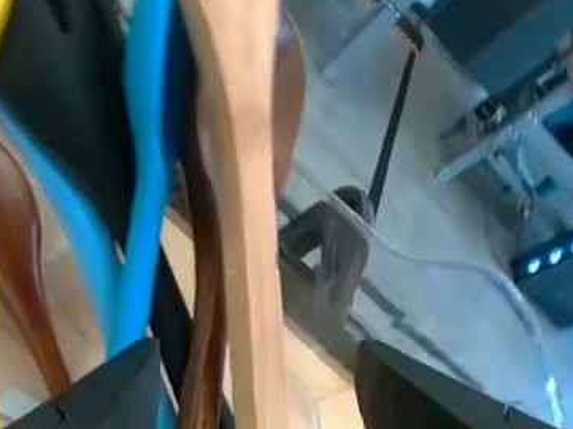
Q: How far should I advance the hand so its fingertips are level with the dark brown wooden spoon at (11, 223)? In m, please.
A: 0.097 metres
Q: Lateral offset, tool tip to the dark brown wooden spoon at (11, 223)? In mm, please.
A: left 88 millimetres
